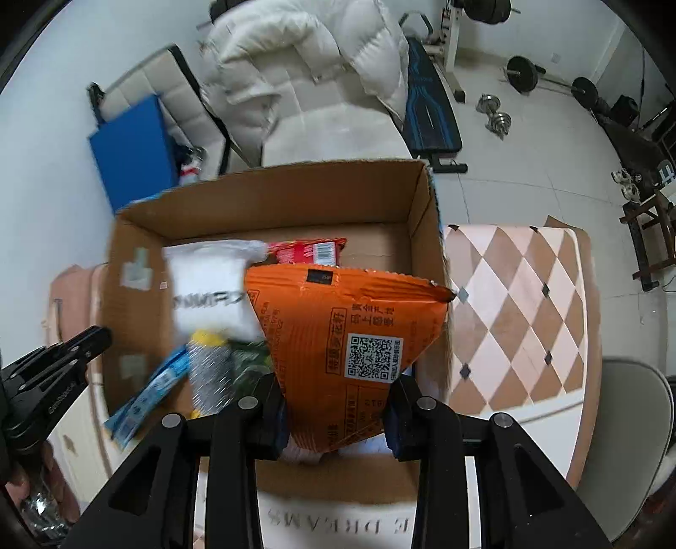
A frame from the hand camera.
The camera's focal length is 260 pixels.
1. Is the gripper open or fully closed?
Partly open, around a packet
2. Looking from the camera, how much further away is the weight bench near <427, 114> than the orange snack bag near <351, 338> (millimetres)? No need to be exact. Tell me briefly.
857 millimetres farther.
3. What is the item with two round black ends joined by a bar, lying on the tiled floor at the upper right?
It is a barbell with weight plates.
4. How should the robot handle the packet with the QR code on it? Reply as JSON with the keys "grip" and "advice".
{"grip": "gentle", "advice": "Hold it lightly and move it slowly so the packaging is not crushed or torn."}
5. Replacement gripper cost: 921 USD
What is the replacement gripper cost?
921 USD
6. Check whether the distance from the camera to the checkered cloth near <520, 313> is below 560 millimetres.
Yep.
